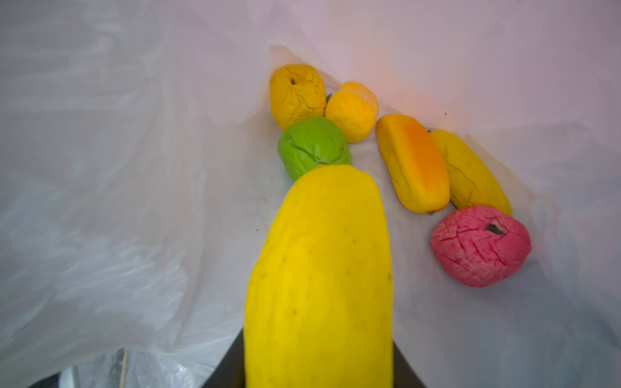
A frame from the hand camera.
Q: Camera-to-green round fruit at (x=312, y=144) range?
A: Depth: 205 millimetres.
Q: Does the point at (x=162, y=340) fall at a range of less than 100 millimetres from the camera? Return a boolean.
A: false
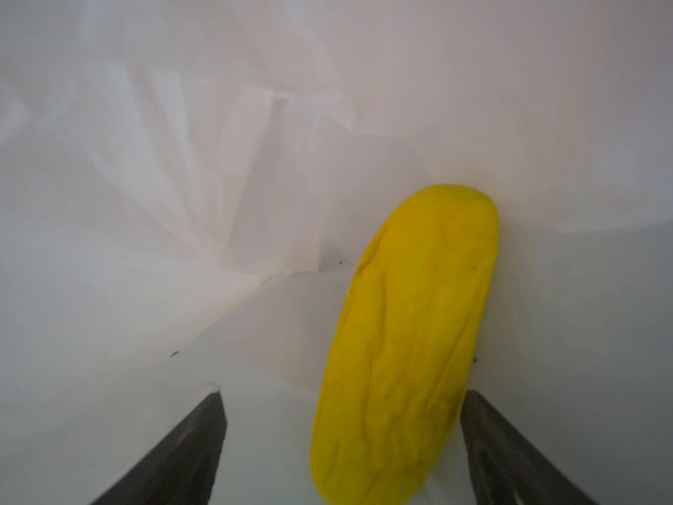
Q: Camera-to-yellow oblong fruit at (x=406, y=349) range?
A: Depth: 100 millimetres.
Q: Does the point at (x=435, y=405) fall at a range of less than 50 millimetres from the camera? Return a boolean.
A: false
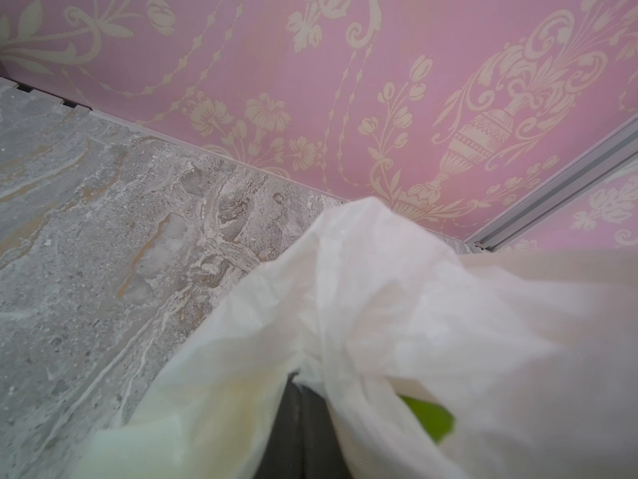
Q: Camera-to-point at (x=617, y=151) range?
A: Depth: 413 millimetres.
Q: Does the point at (x=405, y=151) fall at a range of less than 200 millimetres from the camera? Return a boolean.
A: false
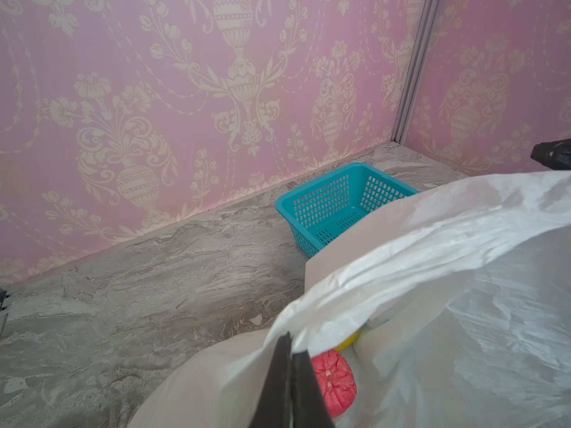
Q: Camera-to-red-pink round at (x=336, y=382) range?
A: Depth: 296 millimetres.
Q: Does the point at (x=555, y=223) fall at a range of less than 70 millimetres from the camera? Return a boolean.
A: false
